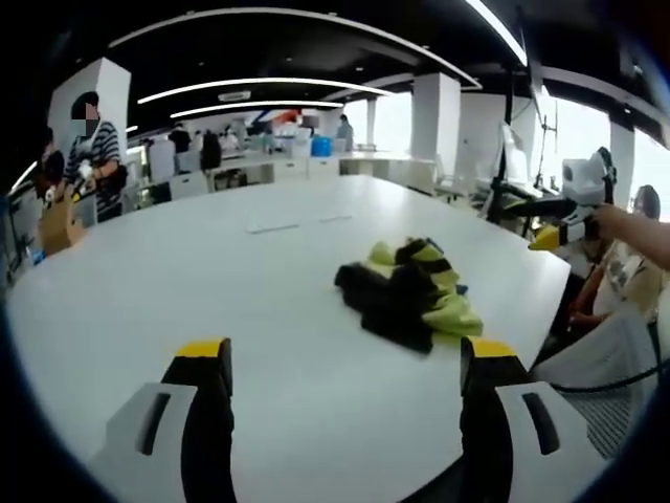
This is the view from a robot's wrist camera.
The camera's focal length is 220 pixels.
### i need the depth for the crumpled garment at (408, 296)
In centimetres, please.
28.4 cm

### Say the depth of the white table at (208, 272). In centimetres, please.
35.8 cm

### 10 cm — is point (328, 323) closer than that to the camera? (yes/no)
No

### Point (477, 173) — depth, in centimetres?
224.6 cm

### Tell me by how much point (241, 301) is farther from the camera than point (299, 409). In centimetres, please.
13.5 cm

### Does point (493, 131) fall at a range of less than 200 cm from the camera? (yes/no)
No

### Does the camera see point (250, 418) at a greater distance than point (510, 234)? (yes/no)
No

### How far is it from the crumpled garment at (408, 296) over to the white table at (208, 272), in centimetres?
34.8 cm

